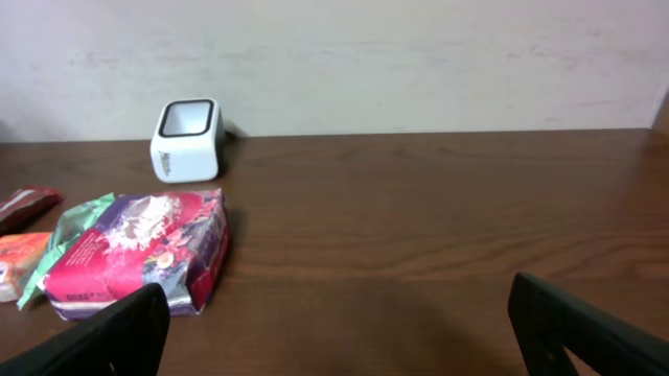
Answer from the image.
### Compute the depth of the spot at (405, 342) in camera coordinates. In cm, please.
approximately 26.3 cm

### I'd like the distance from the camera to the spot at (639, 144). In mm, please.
approximately 546 mm

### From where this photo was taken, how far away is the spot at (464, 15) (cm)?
approximately 52.6 cm

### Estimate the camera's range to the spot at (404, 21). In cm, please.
approximately 53.0 cm

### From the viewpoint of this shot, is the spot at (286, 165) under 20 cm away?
no

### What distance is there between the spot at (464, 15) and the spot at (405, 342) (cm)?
approximately 49.4 cm

